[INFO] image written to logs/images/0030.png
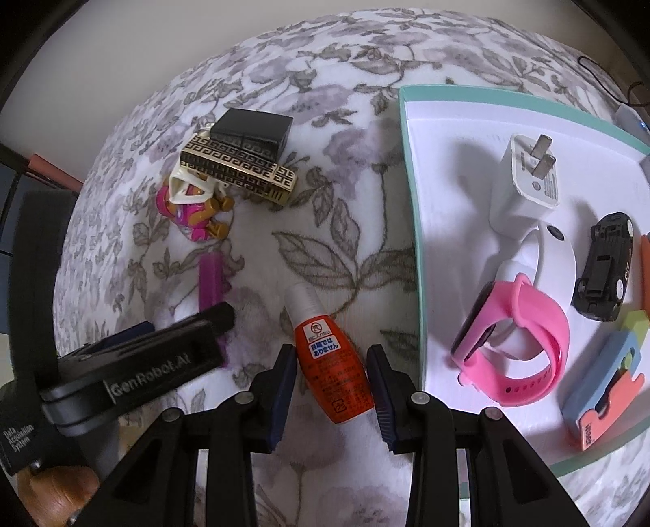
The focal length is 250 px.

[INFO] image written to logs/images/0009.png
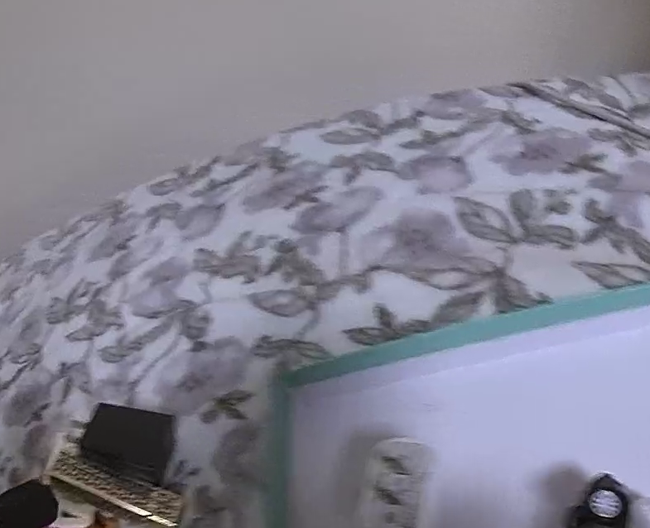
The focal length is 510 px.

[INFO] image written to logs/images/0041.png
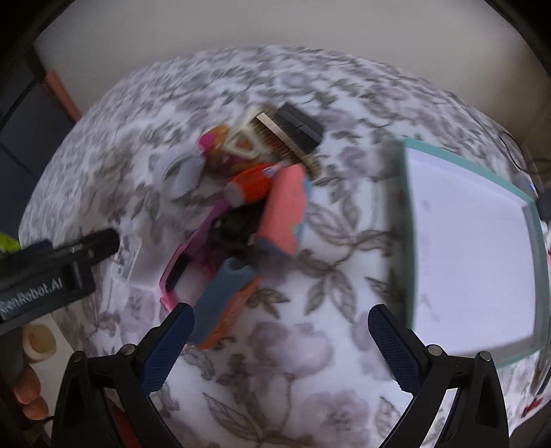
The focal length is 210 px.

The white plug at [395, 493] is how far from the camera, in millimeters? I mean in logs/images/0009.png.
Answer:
about 173 mm
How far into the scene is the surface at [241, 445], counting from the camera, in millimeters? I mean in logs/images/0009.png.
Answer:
about 270 mm
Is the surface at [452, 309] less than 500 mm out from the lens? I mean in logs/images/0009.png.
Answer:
yes
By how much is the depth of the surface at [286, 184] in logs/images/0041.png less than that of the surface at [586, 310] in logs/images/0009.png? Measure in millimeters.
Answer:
68 mm
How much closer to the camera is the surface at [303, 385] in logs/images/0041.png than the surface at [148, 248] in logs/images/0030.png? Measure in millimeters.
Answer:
66 mm
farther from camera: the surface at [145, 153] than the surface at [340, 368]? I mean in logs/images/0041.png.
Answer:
yes
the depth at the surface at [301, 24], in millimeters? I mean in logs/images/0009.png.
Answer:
about 462 mm
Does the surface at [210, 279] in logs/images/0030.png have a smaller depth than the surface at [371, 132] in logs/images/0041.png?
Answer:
yes
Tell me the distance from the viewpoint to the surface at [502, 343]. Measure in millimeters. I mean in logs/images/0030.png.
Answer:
about 80 mm
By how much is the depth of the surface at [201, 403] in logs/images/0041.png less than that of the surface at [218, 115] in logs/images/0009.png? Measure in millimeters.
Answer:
396 mm
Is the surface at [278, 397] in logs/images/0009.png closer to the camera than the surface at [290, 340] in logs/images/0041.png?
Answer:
no
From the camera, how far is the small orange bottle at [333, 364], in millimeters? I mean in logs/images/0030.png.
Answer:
about 107 mm
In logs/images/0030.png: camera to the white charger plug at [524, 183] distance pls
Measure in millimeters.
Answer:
about 75 mm
